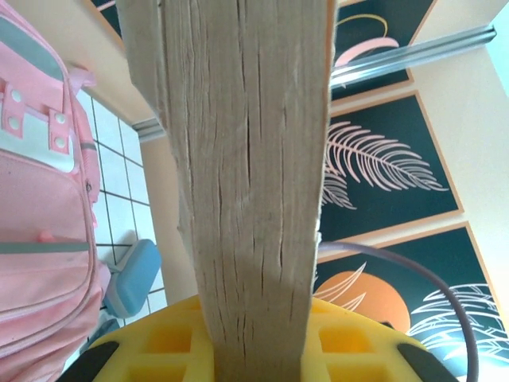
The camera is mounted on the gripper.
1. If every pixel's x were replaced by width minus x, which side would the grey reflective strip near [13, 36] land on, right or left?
right
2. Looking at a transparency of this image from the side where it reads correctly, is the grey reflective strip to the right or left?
left
